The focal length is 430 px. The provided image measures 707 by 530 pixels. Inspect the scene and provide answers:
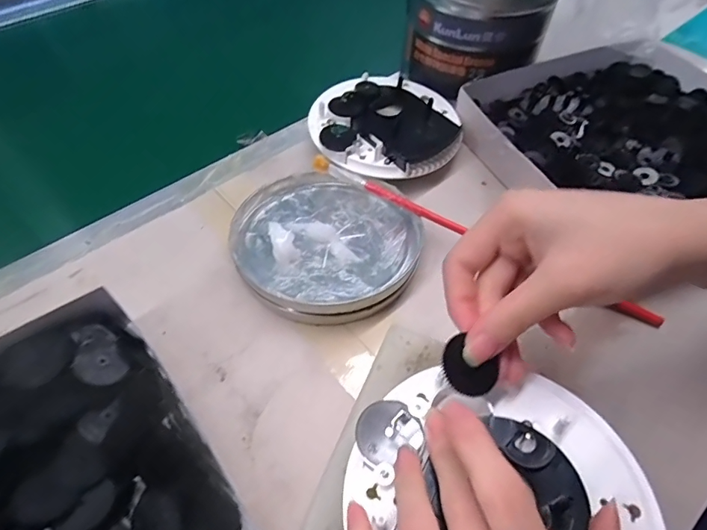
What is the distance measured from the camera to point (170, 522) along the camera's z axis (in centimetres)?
19.9

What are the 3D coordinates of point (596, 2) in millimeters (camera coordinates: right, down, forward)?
(212, -229, 378)

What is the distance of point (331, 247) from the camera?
300 millimetres

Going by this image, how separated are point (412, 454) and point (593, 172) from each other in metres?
0.277

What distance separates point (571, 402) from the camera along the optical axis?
20.4 centimetres

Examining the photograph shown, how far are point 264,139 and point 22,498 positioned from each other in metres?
0.300

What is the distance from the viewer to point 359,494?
0.184 meters

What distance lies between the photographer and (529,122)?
1.207 feet

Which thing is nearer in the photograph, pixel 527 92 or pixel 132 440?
pixel 132 440

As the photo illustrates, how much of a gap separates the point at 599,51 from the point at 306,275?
35.6 centimetres

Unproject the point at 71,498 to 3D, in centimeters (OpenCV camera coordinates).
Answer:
(-12.9, 10.7, 19.9)

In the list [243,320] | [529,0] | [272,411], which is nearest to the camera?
[272,411]

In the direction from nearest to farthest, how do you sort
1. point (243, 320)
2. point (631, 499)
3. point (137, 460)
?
point (631, 499) → point (137, 460) → point (243, 320)

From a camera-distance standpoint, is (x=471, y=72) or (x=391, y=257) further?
(x=471, y=72)

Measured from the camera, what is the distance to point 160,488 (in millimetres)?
207

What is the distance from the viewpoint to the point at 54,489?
0.199m

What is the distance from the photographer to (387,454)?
185 millimetres

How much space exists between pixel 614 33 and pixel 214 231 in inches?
15.21

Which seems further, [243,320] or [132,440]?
[243,320]

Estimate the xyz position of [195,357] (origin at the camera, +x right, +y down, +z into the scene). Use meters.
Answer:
(-0.097, 0.057, 0.266)

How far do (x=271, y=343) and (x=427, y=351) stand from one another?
9.8cm

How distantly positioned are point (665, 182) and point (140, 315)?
1.294 ft

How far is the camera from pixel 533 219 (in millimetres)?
182
